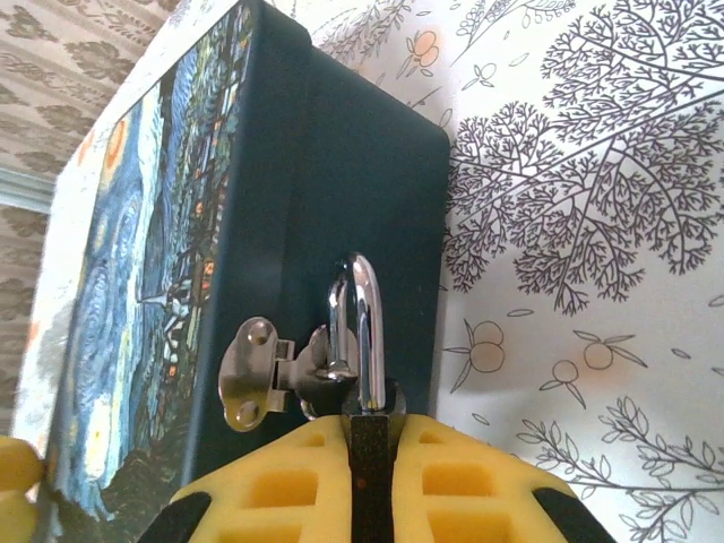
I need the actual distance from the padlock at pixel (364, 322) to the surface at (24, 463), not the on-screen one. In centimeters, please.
15.9 centimeters

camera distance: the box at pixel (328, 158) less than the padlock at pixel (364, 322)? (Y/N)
N

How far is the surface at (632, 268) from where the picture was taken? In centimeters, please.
10.7 centimeters

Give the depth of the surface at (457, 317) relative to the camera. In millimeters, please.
139 millimeters

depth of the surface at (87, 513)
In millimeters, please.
118 millimeters

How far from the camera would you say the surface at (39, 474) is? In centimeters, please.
16.5 centimeters

